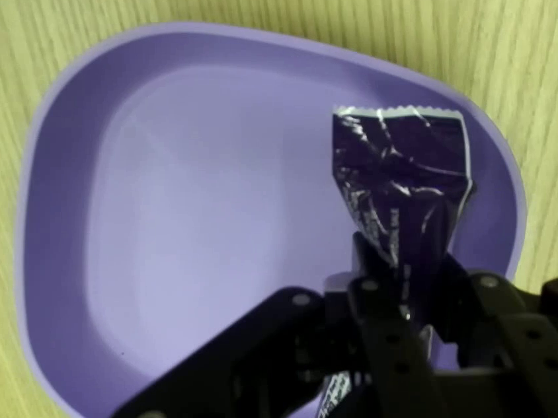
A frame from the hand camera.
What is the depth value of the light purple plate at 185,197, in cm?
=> The light purple plate at 185,197 sits about 20.5 centimeters away.
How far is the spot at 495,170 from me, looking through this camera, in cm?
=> It's about 17.1 centimeters away.
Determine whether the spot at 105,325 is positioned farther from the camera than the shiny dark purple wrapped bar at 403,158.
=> Yes
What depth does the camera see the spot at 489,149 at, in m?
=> That's 0.166 meters.
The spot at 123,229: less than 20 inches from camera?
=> Yes
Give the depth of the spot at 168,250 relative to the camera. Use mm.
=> Its depth is about 214 millimeters.
